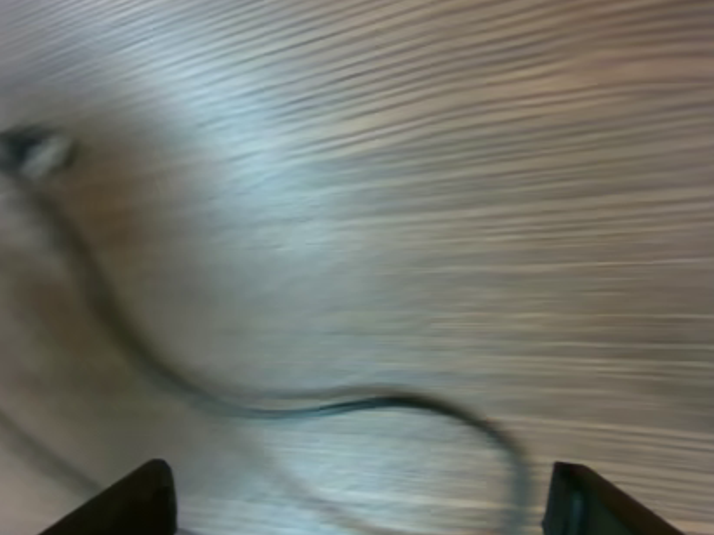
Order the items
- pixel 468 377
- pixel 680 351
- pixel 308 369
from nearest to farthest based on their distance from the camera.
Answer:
pixel 680 351 → pixel 468 377 → pixel 308 369

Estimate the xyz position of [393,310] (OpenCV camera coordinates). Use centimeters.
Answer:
(1.2, 1.4, 18.1)

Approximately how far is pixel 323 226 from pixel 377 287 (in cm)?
2.6

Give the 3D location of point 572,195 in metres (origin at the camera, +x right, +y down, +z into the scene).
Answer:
(0.058, -0.019, 0.152)

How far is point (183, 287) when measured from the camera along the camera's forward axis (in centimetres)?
21.4

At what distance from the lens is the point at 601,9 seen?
0.140m

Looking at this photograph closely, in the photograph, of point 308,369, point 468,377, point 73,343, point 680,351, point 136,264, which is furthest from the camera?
point 73,343

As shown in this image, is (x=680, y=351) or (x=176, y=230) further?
(x=176, y=230)

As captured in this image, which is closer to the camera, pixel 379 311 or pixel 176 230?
pixel 379 311

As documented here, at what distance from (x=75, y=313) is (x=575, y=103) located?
0.690ft

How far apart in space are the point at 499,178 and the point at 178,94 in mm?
114

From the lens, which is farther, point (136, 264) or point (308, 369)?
point (136, 264)

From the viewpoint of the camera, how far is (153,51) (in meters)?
0.197

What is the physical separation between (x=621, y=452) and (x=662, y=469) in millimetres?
12

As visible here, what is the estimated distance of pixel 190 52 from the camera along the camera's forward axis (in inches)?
7.53

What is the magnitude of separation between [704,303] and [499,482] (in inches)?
3.23

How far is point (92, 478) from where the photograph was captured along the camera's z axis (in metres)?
0.262

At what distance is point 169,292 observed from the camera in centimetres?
21.7

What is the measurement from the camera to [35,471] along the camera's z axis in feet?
0.916

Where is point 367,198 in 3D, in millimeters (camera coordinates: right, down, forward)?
(3, -21, 176)

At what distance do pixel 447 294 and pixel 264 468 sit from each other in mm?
104

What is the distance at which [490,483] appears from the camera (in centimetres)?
17.9

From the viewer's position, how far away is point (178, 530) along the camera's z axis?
245 millimetres
